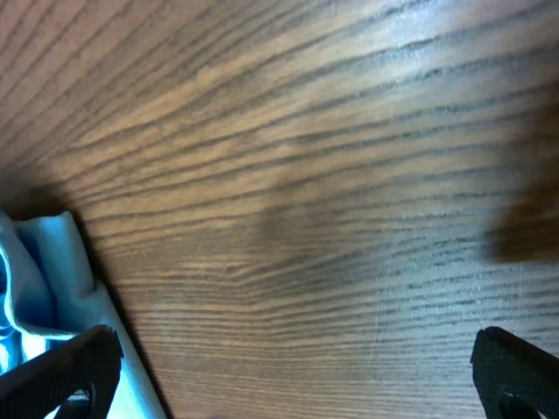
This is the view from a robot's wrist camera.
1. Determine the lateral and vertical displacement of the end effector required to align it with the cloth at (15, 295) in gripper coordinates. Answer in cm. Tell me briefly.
It's 12.8cm left and 3.6cm down in the gripper's frame.
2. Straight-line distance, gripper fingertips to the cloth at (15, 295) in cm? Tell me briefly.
Close to 14.8cm.
